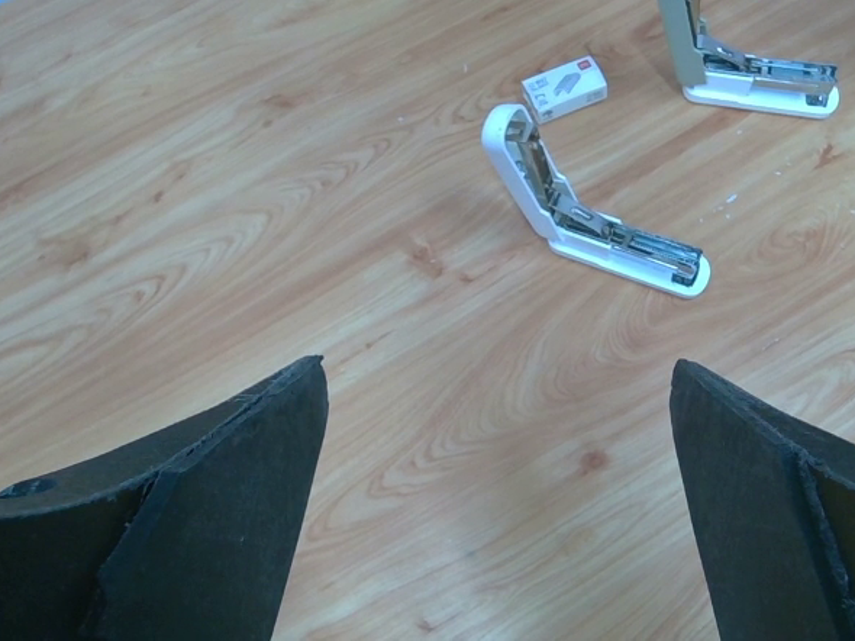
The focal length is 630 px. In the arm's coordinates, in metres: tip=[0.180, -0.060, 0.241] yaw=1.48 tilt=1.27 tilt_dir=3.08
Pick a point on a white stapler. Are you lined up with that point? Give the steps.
White stapler: pixel (587, 235)
Where the gripper would land if lowered vertically: (540, 477)
Offset right in the picture ≈ 0.033 m
Offset up in the picture ≈ 0.142 m
Picture right, in the arm's axes = (cos(yaw), sin(yaw)) = (cos(1.48), sin(1.48)) = (0.091, 0.996)
Picture up, in the arm's axes = (-sin(yaw), cos(yaw)) = (-0.996, 0.091)
Move = offset right · picture right + offset up · picture up = 0.033 · (0.091, 0.996) + 0.142 · (-0.996, 0.091) = (-0.138, 0.046) m
Target = tip + move = (0.180, -0.060) + (-0.138, 0.046) = (0.042, -0.014) m
Length of the move = √((-0.138)² + 0.046²) = 0.145 m
Lined up (within 0.02 m)? 0.145 ≥ 0.02, so no
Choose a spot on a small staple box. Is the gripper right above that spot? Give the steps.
Small staple box: pixel (565, 89)
Where the gripper would land if lowered vertically: (540, 477)
Offset right in the picture ≈ 0.024 m
Offset up in the picture ≈ 0.263 m
Picture right, in the arm's axes = (cos(yaw), sin(yaw)) = (cos(1.48), sin(1.48)) = (0.091, 0.996)
Picture up, in the arm's axes = (-sin(yaw), cos(yaw)) = (-0.996, 0.091)
Move = offset right · picture right + offset up · picture up = 0.024 · (0.091, 0.996) + 0.263 · (-0.996, 0.091) = (-0.260, 0.048) m
Target = tip + move = (0.180, -0.060) + (-0.260, 0.048) = (-0.080, -0.012) m
Length of the move = √((-0.260)² + 0.048²) = 0.264 m
Lined up (within 0.02 m)? 0.264 ≥ 0.02, so no
